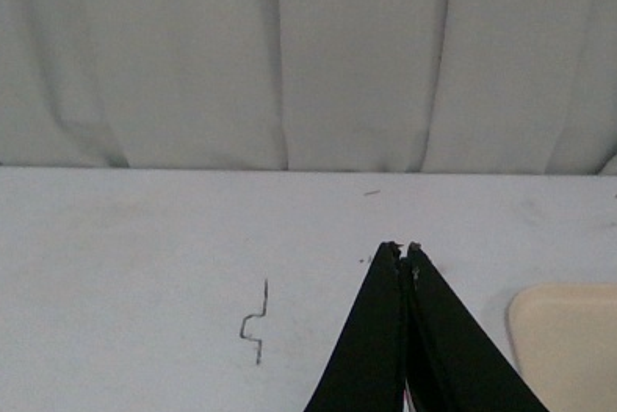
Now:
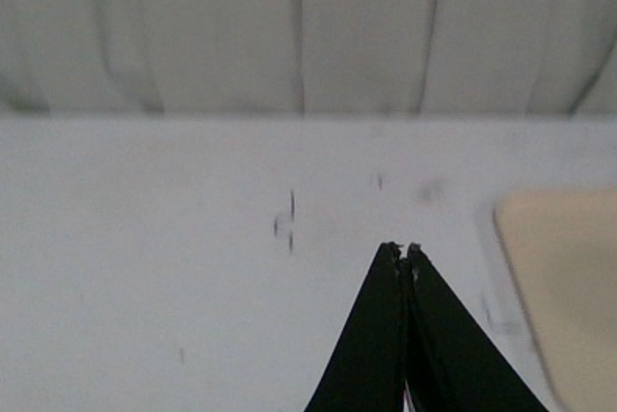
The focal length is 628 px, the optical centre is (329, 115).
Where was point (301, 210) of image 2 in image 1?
[275, 303]
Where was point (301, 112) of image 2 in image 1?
[284, 169]
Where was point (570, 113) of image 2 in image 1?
[599, 174]
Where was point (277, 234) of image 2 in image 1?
[244, 337]
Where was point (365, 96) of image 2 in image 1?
[359, 153]
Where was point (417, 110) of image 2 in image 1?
[418, 170]
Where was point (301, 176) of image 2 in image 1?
[279, 254]
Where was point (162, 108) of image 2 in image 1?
[125, 165]
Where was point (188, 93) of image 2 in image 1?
[153, 148]
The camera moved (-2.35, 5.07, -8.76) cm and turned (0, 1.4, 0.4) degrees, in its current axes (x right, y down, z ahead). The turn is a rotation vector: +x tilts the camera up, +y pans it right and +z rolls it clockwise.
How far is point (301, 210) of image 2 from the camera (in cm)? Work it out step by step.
Match in image 1: (275, 303)
Lens distortion: small
With the camera's turn undone = (275, 303) rotated by (0, -1.4, -0.4) degrees = (261, 304)
Parallax in y = 304 − 210 = 94 px
Pixels from centre = 304 − 115 = 189 px
Depth = (focal length × move down − pixels from centre × move ahead) ÷ parallax = (628 × 5.07 − 189 × (-8.76)) ÷ 94 = (3183.96 − (-1655.64)) ÷ 94 = 4839.6 ÷ 94 = 51.5 cm
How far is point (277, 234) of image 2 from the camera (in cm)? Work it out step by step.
Match in image 1: (244, 337)
Lens distortion: small
With the camera's turn undone = (244, 337) rotated by (0, -1.4, -0.4) degrees = (230, 338)
Parallax in y = 338 − 234 = 104 px
Pixels from centre = 338 − 115 = 223 px
Depth = (focal length × move down − pixels from centre × move ahead) ÷ parallax = (628 × 5.07 − 223 × (-8.76)) ÷ 104 = (3183.96 − (-1953.48)) ÷ 104 = 5137.44 ÷ 104 = 49.4 cm
